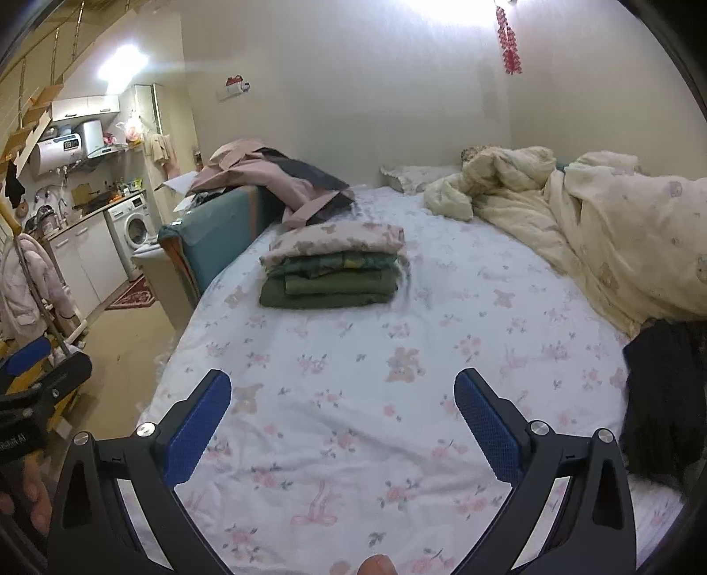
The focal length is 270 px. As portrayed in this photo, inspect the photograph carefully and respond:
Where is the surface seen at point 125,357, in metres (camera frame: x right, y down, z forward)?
(-1.280, 0.373, 1.189)

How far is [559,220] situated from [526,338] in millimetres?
471

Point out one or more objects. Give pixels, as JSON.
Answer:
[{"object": "dark garment", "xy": [663, 398]}]

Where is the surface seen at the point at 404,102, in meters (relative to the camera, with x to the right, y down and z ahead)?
(0.374, -1.154, 1.318)

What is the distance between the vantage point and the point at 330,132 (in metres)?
1.438

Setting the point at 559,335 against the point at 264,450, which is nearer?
the point at 264,450

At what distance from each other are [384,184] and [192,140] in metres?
2.945

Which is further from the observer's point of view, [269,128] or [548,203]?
[269,128]

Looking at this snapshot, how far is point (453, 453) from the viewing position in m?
0.264

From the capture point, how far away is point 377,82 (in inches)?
49.51

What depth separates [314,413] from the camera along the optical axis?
34.6cm

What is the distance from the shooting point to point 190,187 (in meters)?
0.983

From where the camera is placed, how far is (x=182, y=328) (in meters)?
0.979

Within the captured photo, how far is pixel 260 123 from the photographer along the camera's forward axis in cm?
140.1

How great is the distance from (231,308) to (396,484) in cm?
49.6

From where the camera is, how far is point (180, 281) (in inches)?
24.09

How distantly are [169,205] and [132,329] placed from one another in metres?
1.822

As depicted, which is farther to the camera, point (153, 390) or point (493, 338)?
point (153, 390)
